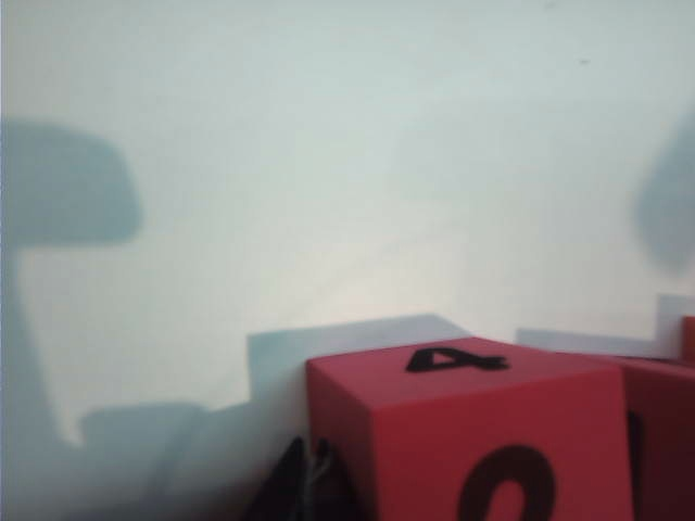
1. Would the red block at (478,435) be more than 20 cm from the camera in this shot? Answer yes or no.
No
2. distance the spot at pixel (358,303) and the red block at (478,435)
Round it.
Roughly 6 cm
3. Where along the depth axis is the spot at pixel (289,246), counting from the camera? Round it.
Roughly 13 cm
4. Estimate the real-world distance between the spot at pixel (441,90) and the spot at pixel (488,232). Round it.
Roughly 4 cm
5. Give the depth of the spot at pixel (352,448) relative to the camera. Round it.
Roughly 9 cm
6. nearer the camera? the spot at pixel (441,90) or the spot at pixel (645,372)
The spot at pixel (645,372)
